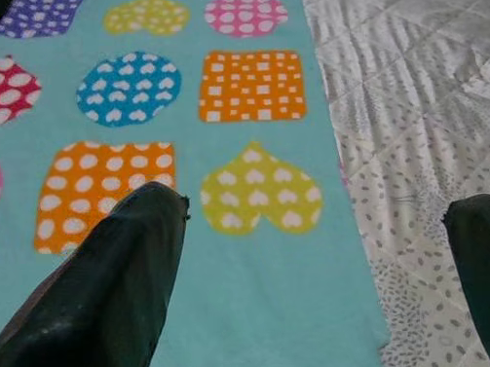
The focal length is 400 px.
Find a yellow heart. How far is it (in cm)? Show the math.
Position in the image: (154, 14)
Edge pixels: (108, 11), (189, 15)
Apparent span = √((189 − 108)² + (15 − 11)²) = 81 px
Actual span ≈ 12.4 cm
Distance = focal length × actual span ÷ apparent span = 400 × 12.4 ÷ 81 = 61.2 cm
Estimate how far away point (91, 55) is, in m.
0.549
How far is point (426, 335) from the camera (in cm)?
35.1
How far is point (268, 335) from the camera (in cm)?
33.7
